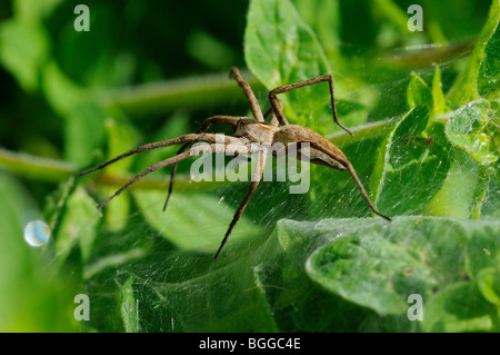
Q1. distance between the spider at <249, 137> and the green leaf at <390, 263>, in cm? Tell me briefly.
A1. About 3.3 centimeters apart.

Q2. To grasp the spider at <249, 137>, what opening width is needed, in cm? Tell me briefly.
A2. roughly 2.5 centimeters

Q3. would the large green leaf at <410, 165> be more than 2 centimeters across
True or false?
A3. False.

